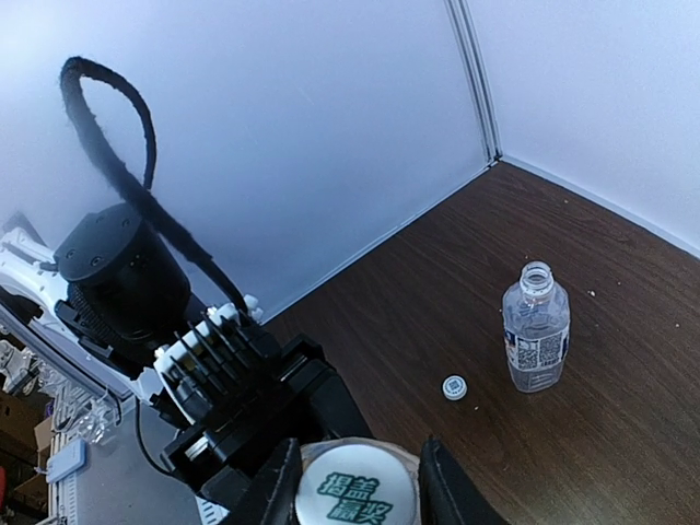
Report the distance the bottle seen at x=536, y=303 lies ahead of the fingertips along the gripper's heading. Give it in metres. 0.204 metres
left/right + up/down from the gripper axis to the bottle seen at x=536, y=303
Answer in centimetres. 16.1 centimetres to the right and 7.2 centimetres down
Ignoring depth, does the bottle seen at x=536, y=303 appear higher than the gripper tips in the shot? yes
